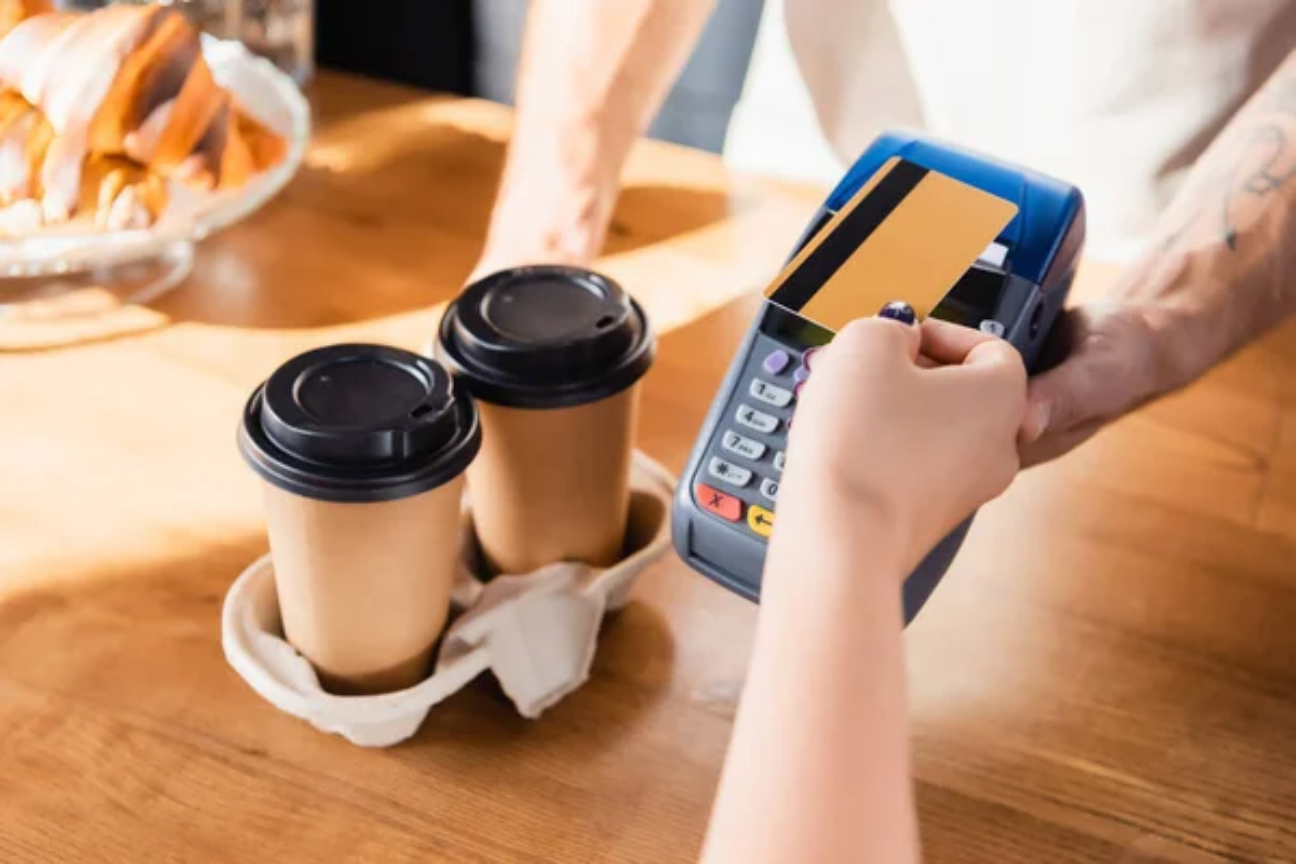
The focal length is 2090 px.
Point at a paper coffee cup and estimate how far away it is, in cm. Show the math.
Pixel: (361, 506)
Endpoints: (357, 346), (370, 692)
Size in pixels = √((370 − 357)² + (692 − 346)²) = 346 px
Physical size ≈ 13.1 cm
Distance from the camera = focal length × physical size ÷ size in pixels = 2090 × 13.1 ÷ 346 = 79.1 cm
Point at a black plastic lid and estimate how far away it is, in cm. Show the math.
Pixel: (359, 424)
Endpoints: (240, 426), (478, 424)
Size in pixels = √((478 − 240)² + (426 − 424)²) = 238 px
Physical size ≈ 8.9 cm
Distance from the camera = focal length × physical size ÷ size in pixels = 2090 × 8.9 ÷ 238 = 78.2 cm
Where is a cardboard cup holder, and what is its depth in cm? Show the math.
Pixel: (476, 629)
Endpoints: (255, 690), (666, 551)
Size in pixels = √((666 − 255)² + (690 − 551)²) = 434 px
Physical size ≈ 17.7 cm
Distance from the camera = focal length × physical size ÷ size in pixels = 2090 × 17.7 ÷ 434 = 85.2 cm
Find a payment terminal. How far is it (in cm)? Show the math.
Pixel: (785, 333)
Endpoints: (677, 549), (1018, 169)
Size in pixels = √((1018 − 677)² + (549 − 169)²) = 511 px
Physical size ≈ 20.9 cm
Distance from the camera = focal length × physical size ÷ size in pixels = 2090 × 20.9 ÷ 511 = 85.5 cm
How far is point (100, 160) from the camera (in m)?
1.05
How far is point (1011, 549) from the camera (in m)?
0.97
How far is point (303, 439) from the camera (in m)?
0.77
